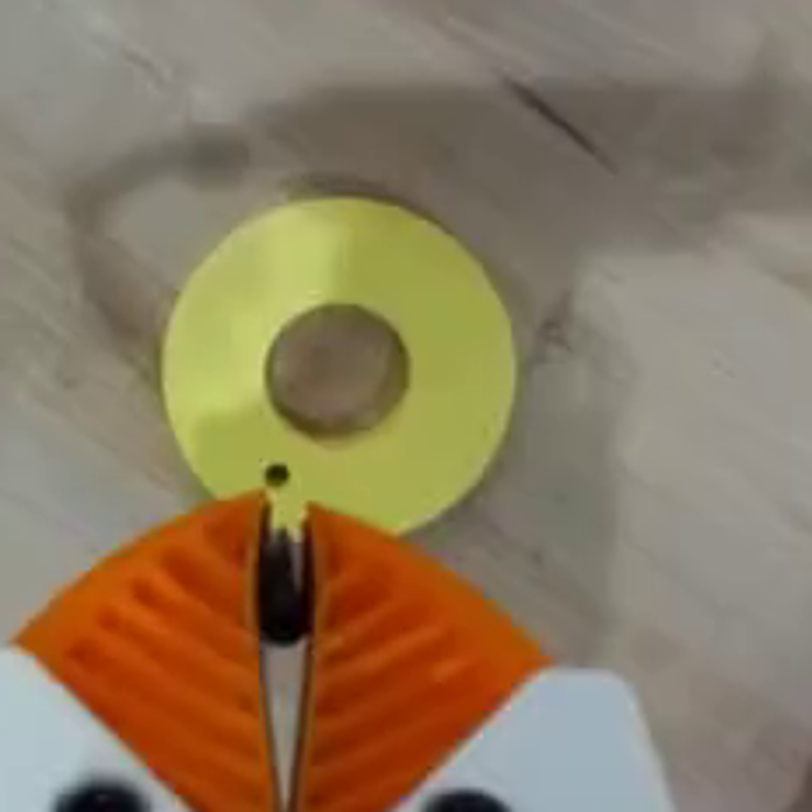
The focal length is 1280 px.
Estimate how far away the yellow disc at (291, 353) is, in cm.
31.5
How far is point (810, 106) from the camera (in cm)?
31.3
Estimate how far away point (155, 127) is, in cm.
31.6
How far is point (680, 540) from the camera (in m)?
0.34
